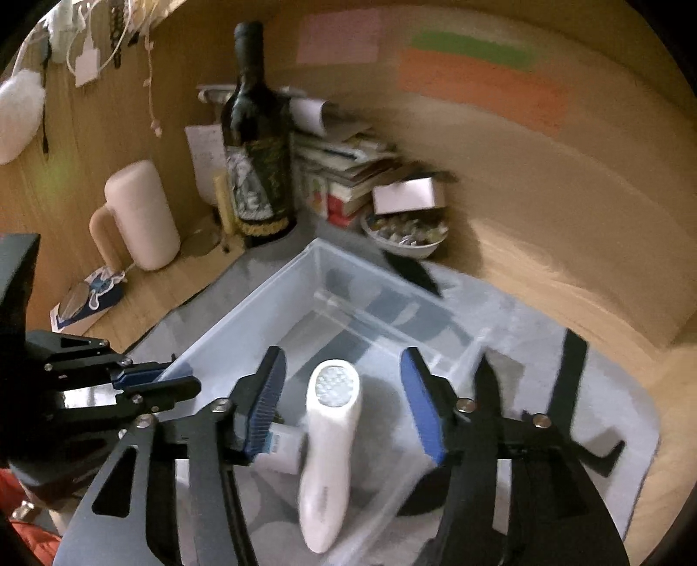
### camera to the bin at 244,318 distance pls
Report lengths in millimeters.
about 191 mm

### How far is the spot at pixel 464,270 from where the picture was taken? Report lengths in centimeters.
about 36.5 cm

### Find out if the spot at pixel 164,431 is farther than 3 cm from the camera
yep

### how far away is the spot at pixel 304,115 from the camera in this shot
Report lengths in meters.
about 0.241 m

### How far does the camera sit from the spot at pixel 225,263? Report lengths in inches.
about 13.6 in

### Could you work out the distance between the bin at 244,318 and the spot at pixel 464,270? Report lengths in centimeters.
about 31.0 cm

